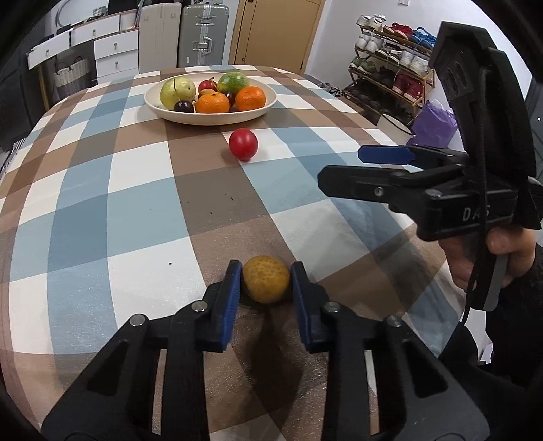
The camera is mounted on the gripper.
Prompt: Figure out whether the cream bowl at pixel (217, 120) or the purple bag at pixel (434, 122) is nearer the camera. Answer in a sentence.
Response: Depth-wise, of the purple bag at pixel (434, 122) and the cream bowl at pixel (217, 120), the nearer is the cream bowl.

Prompt: Depth estimate for the small bumpy yellow fruit at pixel (266, 283), please. Answer in a sentence.
Response: From the look of it, the small bumpy yellow fruit at pixel (266, 283) is 12.0cm from the camera.

Prompt: Tell me how far into the scene the point at (126, 72) sits, measured from the camera. Answer in a sentence.
Response: The camera sees the point at (126, 72) at a depth of 122.2cm.

Prompt: what is distance of the red tomato at pixel (243, 144) to the camera
Answer in a sentence.
Response: The camera is separated from the red tomato at pixel (243, 144) by 23.4cm.

Prompt: camera-to-shoe rack at pixel (389, 63) minus camera-to-point at (258, 214)? Answer in a sentence.
Response: Behind the point at (258, 214), at a greater camera distance, sits the shoe rack at pixel (389, 63), by 114.0cm.

Prompt: how far is the point at (126, 72) from the small bumpy yellow fruit at pixel (266, 283) in real life
Answer in a sentence.
Response: The distance from the small bumpy yellow fruit at pixel (266, 283) to the point at (126, 72) is 211.6cm.

Prompt: Quick one: depth of the point at (208, 263)? Answer in a sentence.
Response: Along the camera's viewing axis, the point at (208, 263) is 16.6cm out.

